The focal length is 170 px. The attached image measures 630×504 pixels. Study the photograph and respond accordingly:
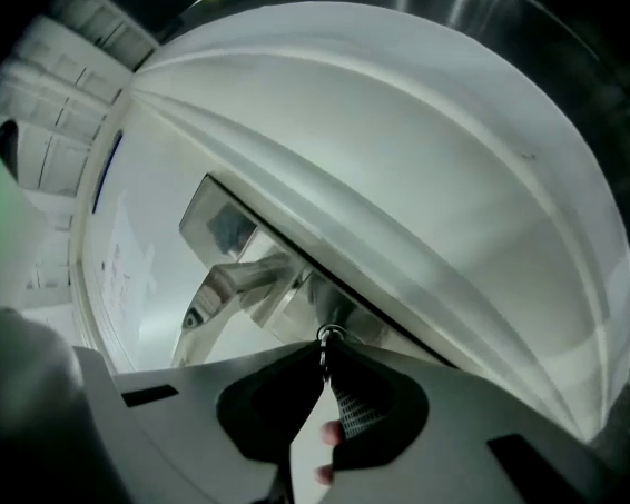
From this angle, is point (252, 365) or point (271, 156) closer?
point (252, 365)

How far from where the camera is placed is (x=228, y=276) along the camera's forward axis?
83 millimetres

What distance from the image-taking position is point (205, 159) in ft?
0.530

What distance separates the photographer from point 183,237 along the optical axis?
0.168 m

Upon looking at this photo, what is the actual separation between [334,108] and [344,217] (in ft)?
0.225

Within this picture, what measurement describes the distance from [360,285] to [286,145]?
0.109 m

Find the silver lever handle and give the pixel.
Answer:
(237, 287)

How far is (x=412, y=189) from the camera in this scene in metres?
0.079

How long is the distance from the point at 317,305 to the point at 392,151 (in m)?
0.110

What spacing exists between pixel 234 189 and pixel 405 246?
15.1 cm

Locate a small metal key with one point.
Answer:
[330, 335]

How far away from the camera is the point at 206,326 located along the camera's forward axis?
78 millimetres

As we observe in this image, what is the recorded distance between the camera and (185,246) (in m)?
0.169

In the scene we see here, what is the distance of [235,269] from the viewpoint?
9.1 cm

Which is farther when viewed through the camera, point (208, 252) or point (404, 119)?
point (208, 252)

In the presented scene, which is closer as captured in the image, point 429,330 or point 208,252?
point 429,330

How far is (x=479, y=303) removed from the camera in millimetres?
73

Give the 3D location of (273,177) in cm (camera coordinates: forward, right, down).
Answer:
(10.8, -2.8, -5.0)

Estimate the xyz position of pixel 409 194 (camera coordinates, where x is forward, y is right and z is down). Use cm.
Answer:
(8.0, 5.0, -3.1)
